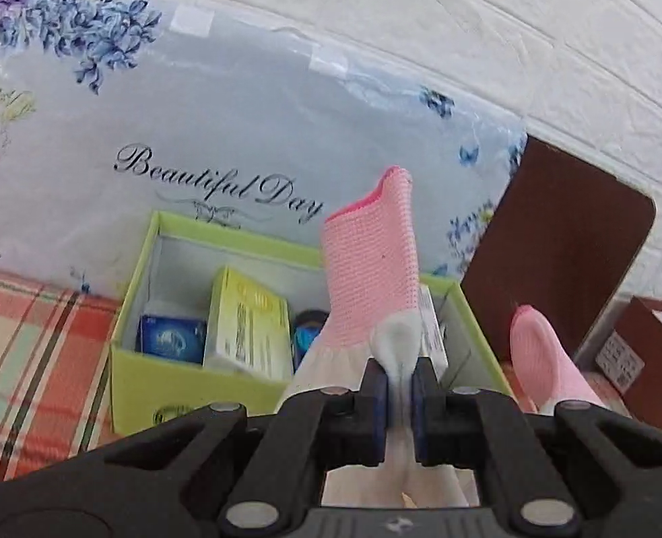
Input: What's the z-distance of the glove near (x=368, y=277) from the camera? Answer in a sentence.
Output: The camera is separated from the glove near (x=368, y=277) by 6.2 inches.
Input: What is the distance between the camera and the floral packaged bedding pack near (x=217, y=114)? Answer in a sentence.
Output: Along the camera's viewing axis, the floral packaged bedding pack near (x=217, y=114) is 14.2 inches out.
Input: What is the distance between the camera and pixel (x=382, y=1)? Answer in a sentence.
Output: From the lens, pixel (x=382, y=1) is about 13.8 inches away.
Input: How far is pixel (x=60, y=224) away from the glove near (x=368, y=277)? Answer in a sentence.
Output: Taking depth into account, pixel (x=60, y=224) and the glove near (x=368, y=277) are 13.4 inches apart.
Input: For my depth test, please say which of pixel (x=56, y=5) and pixel (x=479, y=289) is the farther object. Answer in a sentence.
Output: When pixel (x=56, y=5) and pixel (x=479, y=289) are compared by camera distance, the farther is pixel (x=479, y=289).
Input: What's the z-distance of pixel (x=485, y=375) from the camera? Answer in a sentence.
Output: In this image, the depth of pixel (x=485, y=375) is roughly 15.0 inches.
Input: How far away does pixel (x=60, y=224) sit from the point where this was shot? Answer in a sentence.
Output: Relative to the camera, pixel (x=60, y=224) sits at a depth of 15.2 inches.
